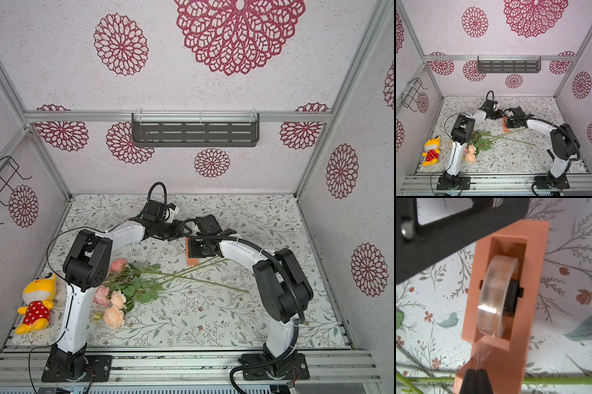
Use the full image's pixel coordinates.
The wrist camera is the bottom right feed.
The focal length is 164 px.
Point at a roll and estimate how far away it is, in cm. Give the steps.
Position in the image: (495, 294)
Opposite edges: (480, 292), (505, 297)
Span in pixels = sqrt((505 - 480)**2 + (297 - 292)**2) = 25 px
True span ~ 1.4 cm
Depth = focal length * true span / span in pixels = 164 * 1.4 / 25 = 9.2 cm
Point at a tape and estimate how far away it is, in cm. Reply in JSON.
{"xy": [480, 353], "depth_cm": 12.9}
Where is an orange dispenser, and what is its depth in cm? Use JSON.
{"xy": [533, 284], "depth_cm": 9.4}
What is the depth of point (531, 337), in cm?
14.9
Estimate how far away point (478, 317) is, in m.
0.097
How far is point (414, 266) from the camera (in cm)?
6.1
